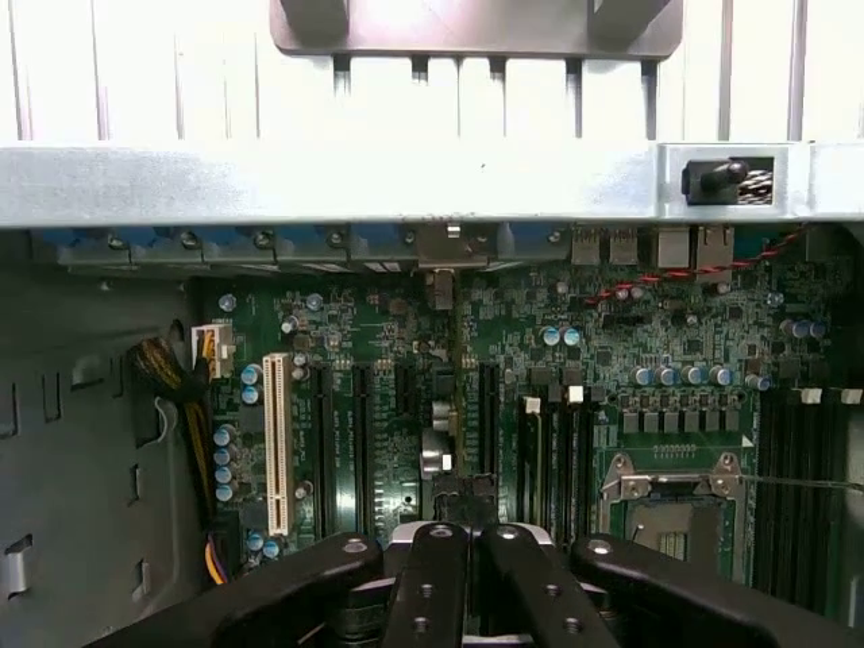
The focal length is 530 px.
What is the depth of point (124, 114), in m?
0.267
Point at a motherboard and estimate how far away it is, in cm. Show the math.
Pixel: (581, 394)
Opposite edges: (212, 398), (760, 412)
Span in pixels = √((760 − 212)² + (412 − 398)²) = 548 px
True span ≈ 27.5 cm
Depth = focal length × true span / span in pixels = 530 × 27.5 / 548 = 26.6 cm
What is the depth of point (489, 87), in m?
0.274
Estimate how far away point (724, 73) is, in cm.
27.7
